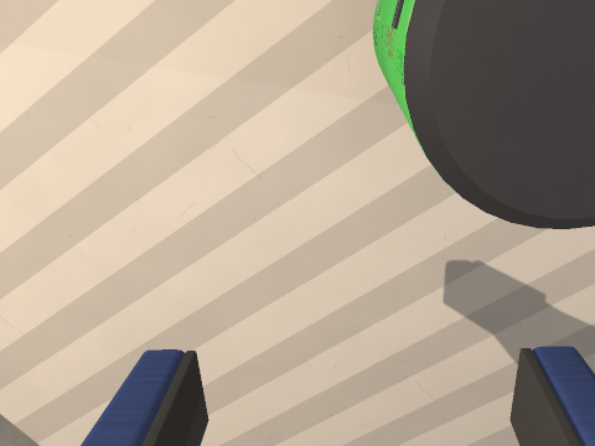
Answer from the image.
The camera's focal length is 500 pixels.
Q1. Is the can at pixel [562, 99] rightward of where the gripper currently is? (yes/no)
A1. Yes

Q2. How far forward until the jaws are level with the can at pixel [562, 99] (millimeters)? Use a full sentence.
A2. The can at pixel [562, 99] lies ahead of the gripper tips, along the gripper axis, by 9 mm.

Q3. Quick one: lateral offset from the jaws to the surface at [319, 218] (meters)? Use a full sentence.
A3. Laterally, the surface at [319, 218] lies away from the gripper tips by 0.015 m left.

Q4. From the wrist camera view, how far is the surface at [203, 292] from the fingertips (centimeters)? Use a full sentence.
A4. From the end effector fingertips to the surface at [203, 292] it is 16.2 cm.

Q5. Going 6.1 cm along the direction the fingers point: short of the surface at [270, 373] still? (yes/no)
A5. Yes

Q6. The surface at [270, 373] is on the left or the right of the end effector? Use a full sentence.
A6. With the gripper as reference, the surface at [270, 373] sits to the left.

